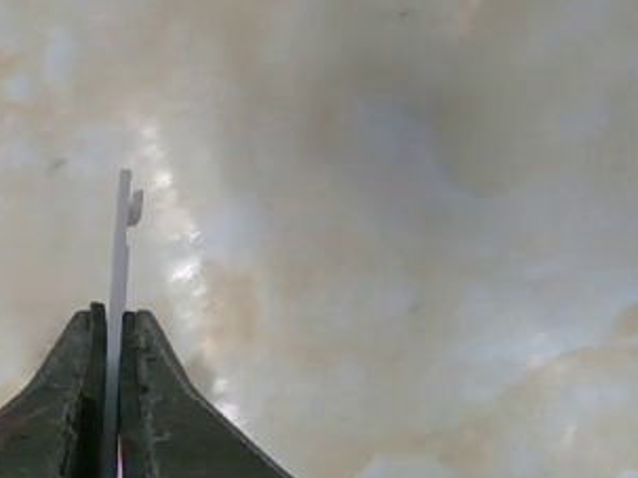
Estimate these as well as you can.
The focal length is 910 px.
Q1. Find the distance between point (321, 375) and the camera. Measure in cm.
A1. Approximately 19.6 cm.

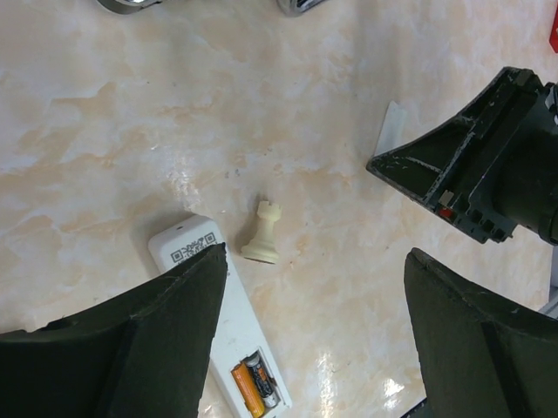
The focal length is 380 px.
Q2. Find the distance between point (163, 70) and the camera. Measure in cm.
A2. Approximately 20.6 cm.

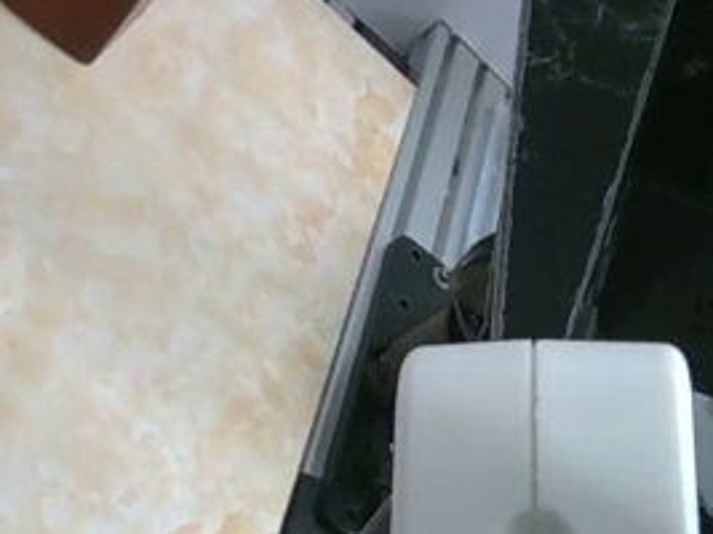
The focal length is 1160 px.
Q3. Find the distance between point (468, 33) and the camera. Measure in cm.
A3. Approximately 83.6 cm.

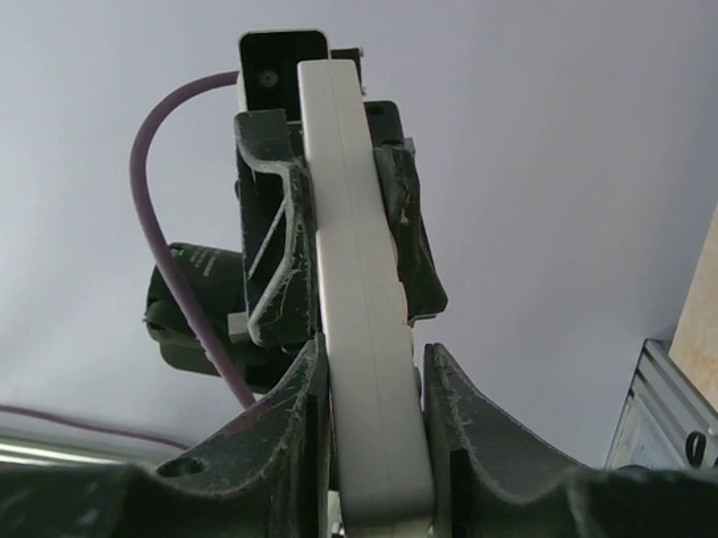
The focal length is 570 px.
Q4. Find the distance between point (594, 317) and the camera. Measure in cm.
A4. Approximately 67.8 cm.

